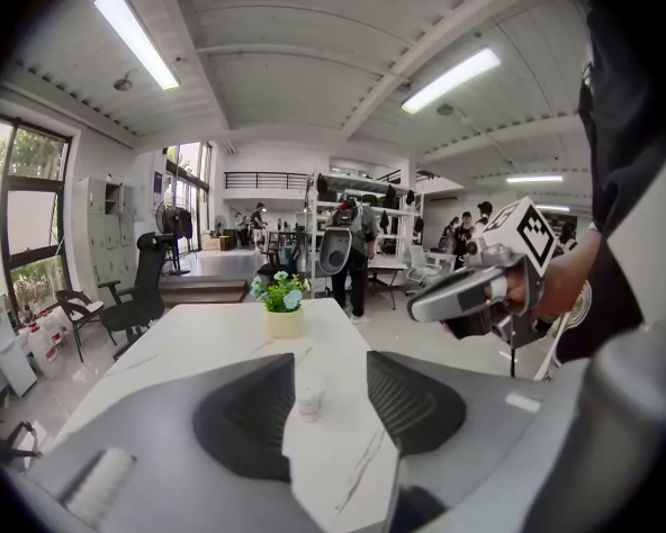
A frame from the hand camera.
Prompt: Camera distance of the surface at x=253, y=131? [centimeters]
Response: Estimated at 212.2 centimeters.

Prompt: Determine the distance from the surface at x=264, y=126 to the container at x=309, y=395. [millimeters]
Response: About 3286 millimeters, straight-line.

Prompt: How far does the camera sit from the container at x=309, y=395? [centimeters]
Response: About 21.1 centimeters.

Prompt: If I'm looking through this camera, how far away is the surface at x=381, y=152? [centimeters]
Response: It's about 287.8 centimeters away.

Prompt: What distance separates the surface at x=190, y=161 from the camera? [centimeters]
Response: About 402.3 centimeters from the camera.

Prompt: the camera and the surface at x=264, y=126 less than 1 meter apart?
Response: No.

